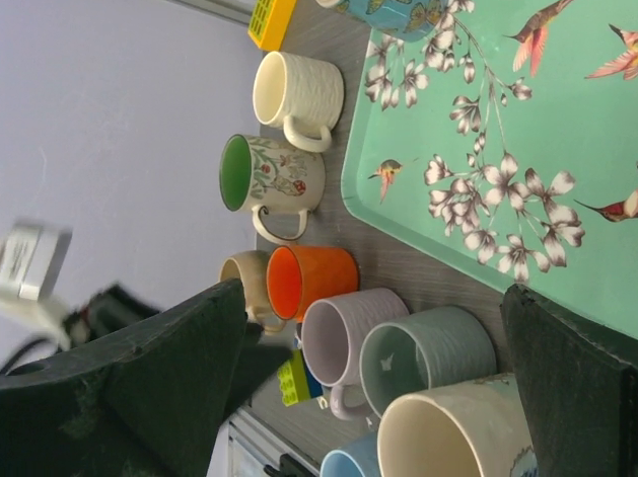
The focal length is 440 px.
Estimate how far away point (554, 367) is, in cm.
10.6
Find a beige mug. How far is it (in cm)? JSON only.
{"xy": [244, 266], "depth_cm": 61.2}
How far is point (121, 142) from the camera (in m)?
0.695
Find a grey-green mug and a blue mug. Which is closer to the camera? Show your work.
Grey-green mug: at (426, 350), depth ≈ 35.1 cm
Blue mug: at (403, 13), depth ≈ 42.1 cm
Comparison: 35.1 < 42.1
Closer to the camera: grey-green mug
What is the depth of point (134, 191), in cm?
71.1
